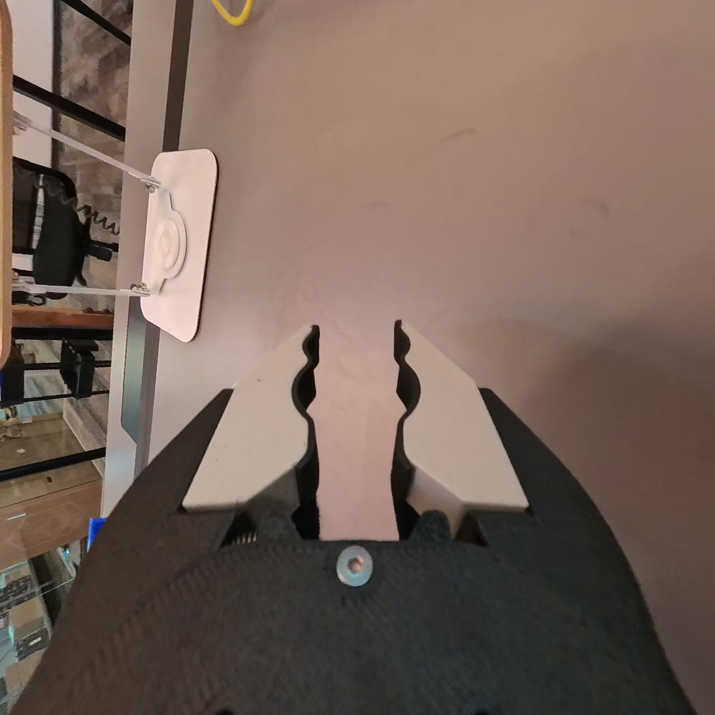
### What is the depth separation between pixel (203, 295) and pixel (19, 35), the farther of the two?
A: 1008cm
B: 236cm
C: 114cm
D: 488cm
B

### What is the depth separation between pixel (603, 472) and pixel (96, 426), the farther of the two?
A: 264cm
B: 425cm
A

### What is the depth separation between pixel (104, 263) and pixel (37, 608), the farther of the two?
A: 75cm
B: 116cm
B

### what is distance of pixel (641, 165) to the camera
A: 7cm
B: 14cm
B

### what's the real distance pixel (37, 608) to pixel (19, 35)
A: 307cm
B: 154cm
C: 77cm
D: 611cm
D

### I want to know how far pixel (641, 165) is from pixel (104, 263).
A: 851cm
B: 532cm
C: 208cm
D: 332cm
D

